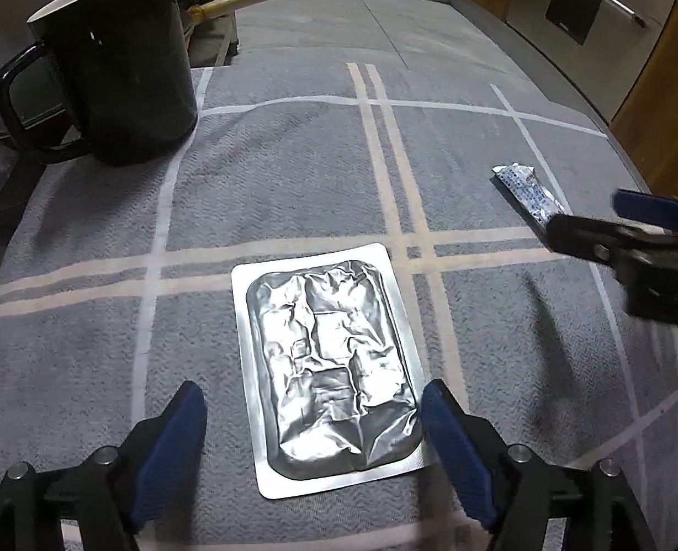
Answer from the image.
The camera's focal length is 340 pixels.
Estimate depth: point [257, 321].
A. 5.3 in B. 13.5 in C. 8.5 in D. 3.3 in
A
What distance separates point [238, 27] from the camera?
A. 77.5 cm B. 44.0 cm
A
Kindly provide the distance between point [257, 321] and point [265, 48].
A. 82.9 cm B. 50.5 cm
A
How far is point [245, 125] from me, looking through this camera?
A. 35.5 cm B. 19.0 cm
B
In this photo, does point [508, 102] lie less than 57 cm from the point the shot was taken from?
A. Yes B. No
A
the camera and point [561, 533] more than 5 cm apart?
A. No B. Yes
B
